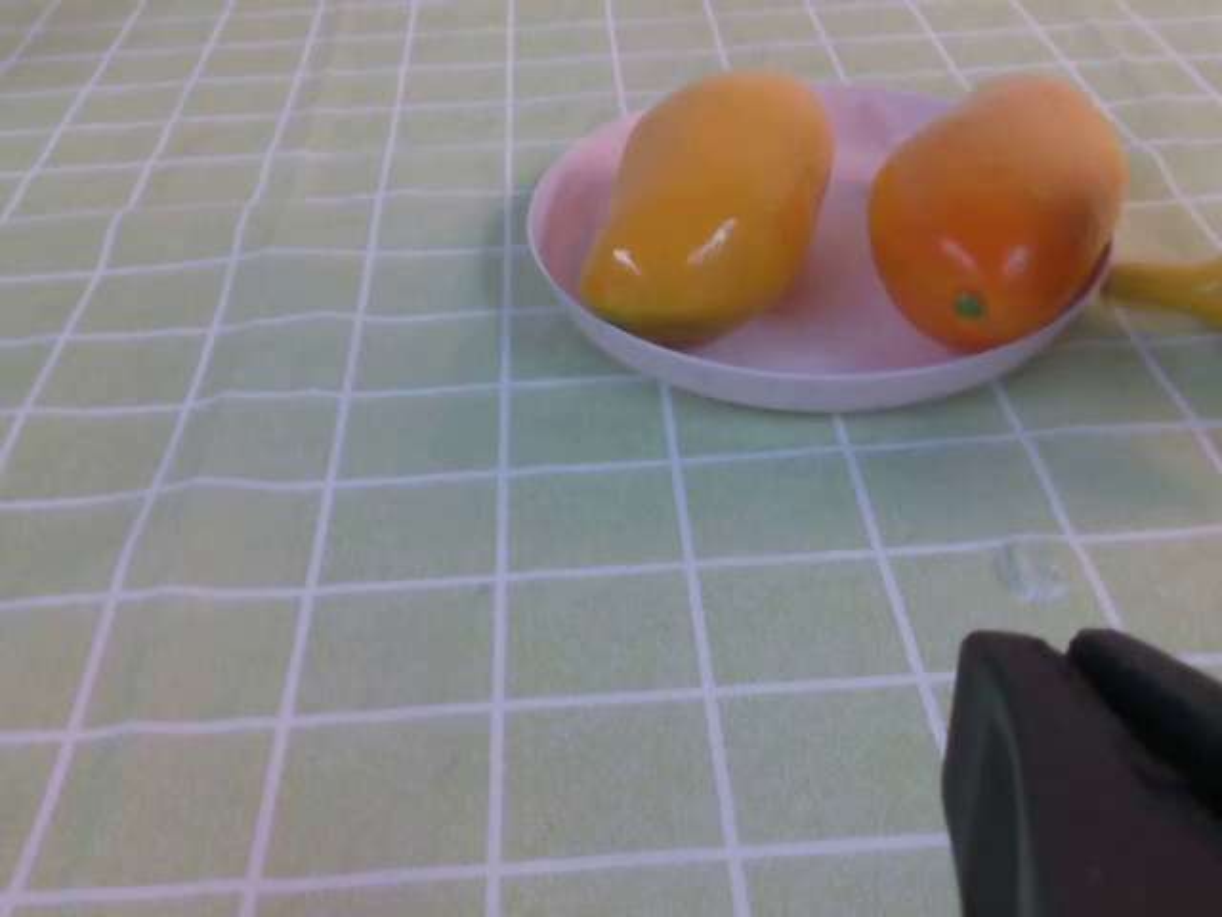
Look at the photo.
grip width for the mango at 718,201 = 6.2 cm.
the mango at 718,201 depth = 32.9 cm.
